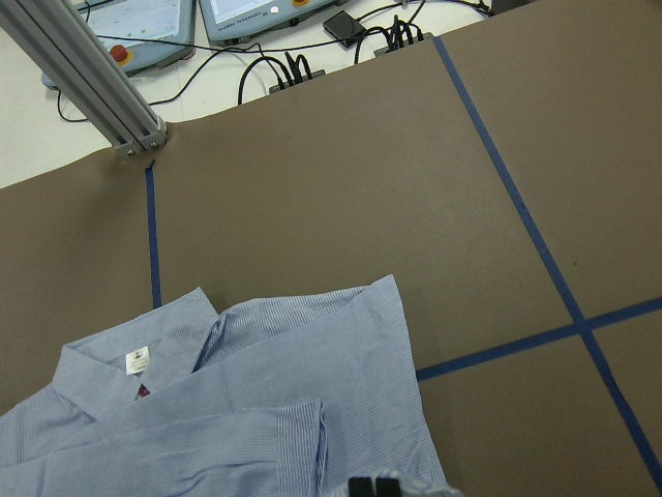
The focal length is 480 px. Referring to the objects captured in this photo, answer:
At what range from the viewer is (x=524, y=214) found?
0.480m

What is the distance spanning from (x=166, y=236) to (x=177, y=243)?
2.0cm

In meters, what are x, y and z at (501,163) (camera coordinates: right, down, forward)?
(0.181, -0.090, 0.513)

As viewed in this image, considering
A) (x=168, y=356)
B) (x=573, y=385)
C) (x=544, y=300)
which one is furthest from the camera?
(x=168, y=356)

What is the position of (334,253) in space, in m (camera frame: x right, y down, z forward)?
(0.002, 0.007, 0.506)

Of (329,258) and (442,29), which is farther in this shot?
(442,29)

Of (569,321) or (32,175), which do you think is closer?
(569,321)

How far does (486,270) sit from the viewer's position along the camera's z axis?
0.462 meters

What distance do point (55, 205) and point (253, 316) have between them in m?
0.337

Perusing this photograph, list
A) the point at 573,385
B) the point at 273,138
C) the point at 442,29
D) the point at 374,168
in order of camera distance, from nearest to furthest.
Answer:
the point at 573,385
the point at 374,168
the point at 273,138
the point at 442,29

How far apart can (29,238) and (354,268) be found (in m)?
0.424

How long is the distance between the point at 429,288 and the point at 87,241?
41.4 cm

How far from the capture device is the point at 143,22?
0.889 meters

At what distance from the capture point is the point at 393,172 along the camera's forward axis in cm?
53.6

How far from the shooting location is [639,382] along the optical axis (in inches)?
15.45

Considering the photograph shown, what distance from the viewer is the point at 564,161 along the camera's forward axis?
1.636ft

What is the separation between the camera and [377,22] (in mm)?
803

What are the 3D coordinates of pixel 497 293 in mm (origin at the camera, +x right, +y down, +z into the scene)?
(155, 44, 450)

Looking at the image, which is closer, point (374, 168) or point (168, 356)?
point (168, 356)

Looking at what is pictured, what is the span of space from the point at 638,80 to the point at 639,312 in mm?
272

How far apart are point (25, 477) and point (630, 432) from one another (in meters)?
0.540

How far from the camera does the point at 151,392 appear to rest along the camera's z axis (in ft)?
1.536

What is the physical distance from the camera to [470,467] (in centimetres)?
39.0
